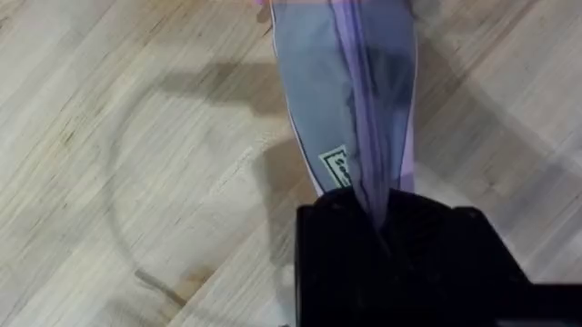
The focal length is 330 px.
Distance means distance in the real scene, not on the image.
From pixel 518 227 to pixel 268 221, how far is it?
0.206m

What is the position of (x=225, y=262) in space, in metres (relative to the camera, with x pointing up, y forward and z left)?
(-0.074, 0.259, 0.049)

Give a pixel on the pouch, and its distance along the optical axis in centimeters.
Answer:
(350, 100), 17.2 centimeters

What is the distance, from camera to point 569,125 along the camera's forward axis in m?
0.266

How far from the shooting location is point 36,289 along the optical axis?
0.825 ft

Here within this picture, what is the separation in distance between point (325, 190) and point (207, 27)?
0.146 m

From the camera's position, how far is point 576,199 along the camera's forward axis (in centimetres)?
27.4

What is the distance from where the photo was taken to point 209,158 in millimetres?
249

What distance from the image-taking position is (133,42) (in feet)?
0.777

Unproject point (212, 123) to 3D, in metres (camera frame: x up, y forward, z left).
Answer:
(0.032, 0.247, 0.057)

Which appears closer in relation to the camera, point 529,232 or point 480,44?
point 480,44

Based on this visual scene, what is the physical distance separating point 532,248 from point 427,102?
0.153 metres

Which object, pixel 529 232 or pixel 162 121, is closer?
pixel 162 121

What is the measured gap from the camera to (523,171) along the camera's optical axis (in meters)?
0.268

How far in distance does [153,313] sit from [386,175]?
0.697 ft

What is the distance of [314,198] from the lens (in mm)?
259

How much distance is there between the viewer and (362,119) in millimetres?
168

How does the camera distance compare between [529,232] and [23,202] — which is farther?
[529,232]
